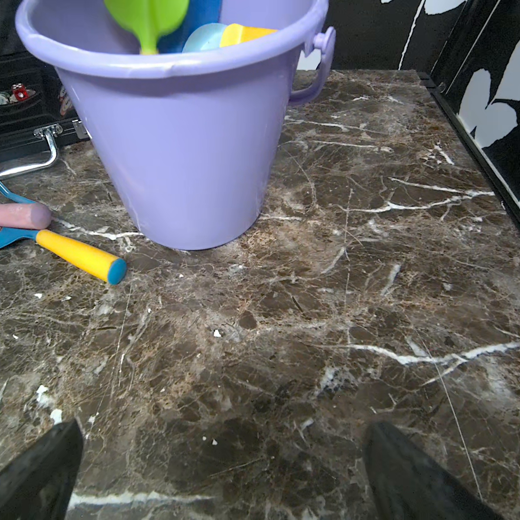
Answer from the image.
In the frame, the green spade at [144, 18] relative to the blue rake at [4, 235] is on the right.
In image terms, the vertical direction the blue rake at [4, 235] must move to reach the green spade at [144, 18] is up.
